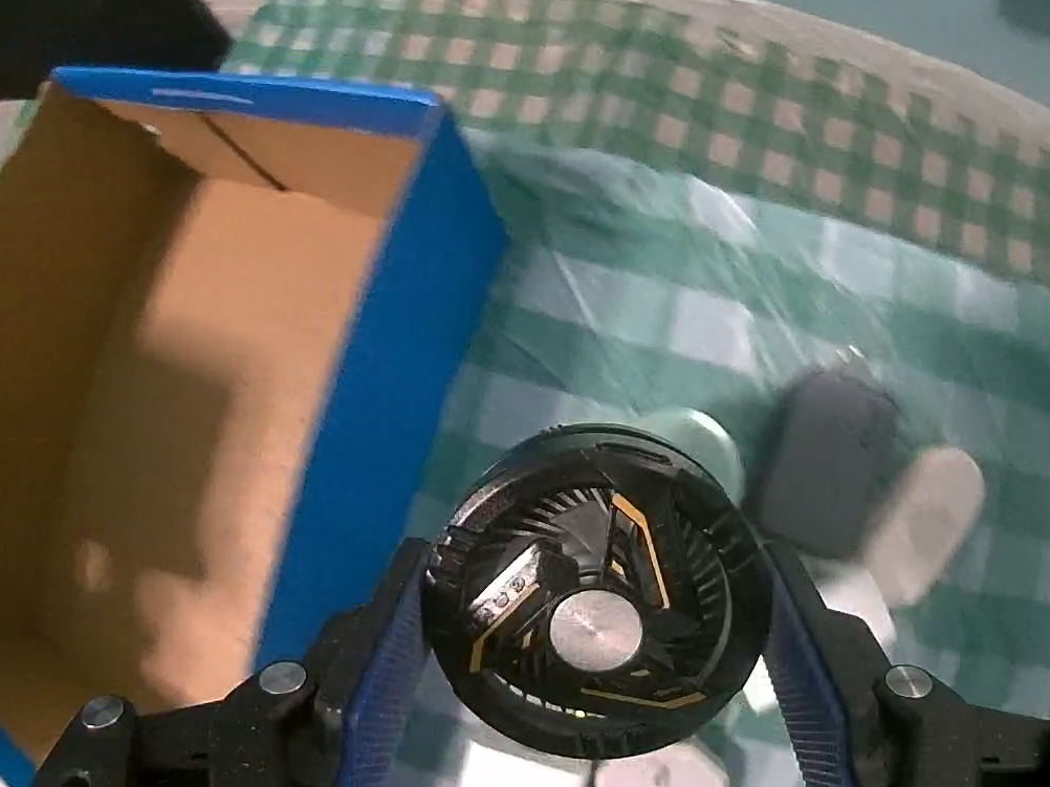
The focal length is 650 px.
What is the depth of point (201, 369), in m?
0.28
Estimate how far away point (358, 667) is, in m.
0.07
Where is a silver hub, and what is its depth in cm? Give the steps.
Location: (597, 606)
Endpoints: (549, 631), (642, 631)
Span in the image = 642 - 549 = 93 px
Real span: about 1.5 cm
Distance from the camera = focal length * real span / span in the image = 650 * 1.5 / 93 = 10.5 cm
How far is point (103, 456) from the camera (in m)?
0.28
